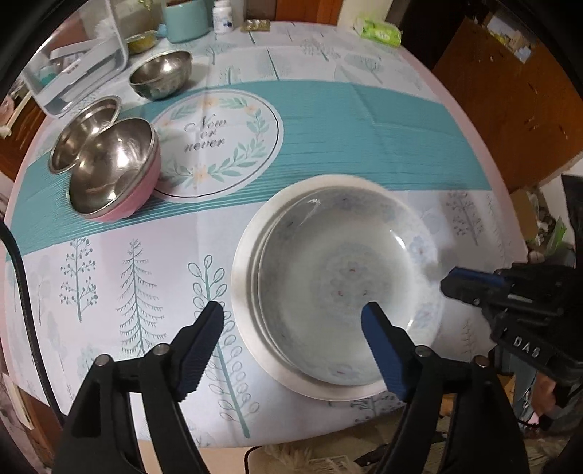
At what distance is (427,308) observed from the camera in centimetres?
19.9

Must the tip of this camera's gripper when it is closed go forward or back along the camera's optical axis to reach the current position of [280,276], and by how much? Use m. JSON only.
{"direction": "forward", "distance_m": 0.065}

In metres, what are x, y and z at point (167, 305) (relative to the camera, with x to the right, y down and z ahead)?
(-0.122, 0.057, 0.193)

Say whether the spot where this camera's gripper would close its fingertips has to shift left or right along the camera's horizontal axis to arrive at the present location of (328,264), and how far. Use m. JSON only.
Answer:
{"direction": "right", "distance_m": 0.036}

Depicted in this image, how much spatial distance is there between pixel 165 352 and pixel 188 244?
15.8cm

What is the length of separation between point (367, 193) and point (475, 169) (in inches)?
12.02

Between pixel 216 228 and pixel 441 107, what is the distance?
0.53m

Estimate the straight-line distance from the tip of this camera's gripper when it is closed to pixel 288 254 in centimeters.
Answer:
7.3

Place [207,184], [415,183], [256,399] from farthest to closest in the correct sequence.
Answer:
1. [415,183]
2. [207,184]
3. [256,399]

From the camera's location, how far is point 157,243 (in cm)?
20.8

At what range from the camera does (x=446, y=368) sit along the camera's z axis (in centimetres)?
6.1

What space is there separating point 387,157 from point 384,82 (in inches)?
8.84

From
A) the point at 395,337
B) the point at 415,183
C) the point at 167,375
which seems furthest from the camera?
the point at 415,183

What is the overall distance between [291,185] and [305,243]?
0.06 m

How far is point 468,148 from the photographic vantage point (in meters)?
0.32

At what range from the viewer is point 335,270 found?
0.20 metres

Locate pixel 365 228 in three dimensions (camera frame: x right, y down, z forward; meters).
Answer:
(0.076, -0.019, 0.217)

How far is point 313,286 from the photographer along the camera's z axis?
200 mm

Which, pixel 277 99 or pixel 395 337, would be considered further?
pixel 277 99

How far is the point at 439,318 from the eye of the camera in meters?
0.20

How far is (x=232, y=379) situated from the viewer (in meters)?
0.18

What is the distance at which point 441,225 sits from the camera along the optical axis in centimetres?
25.2

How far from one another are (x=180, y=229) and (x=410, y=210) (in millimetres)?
243

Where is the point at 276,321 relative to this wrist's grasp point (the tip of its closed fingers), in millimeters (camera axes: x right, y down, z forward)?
(-12, 30, 58)

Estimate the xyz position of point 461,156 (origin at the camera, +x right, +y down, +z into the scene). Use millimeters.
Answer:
(318, -168, 301)

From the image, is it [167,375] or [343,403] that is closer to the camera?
[167,375]

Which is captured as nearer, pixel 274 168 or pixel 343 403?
pixel 343 403
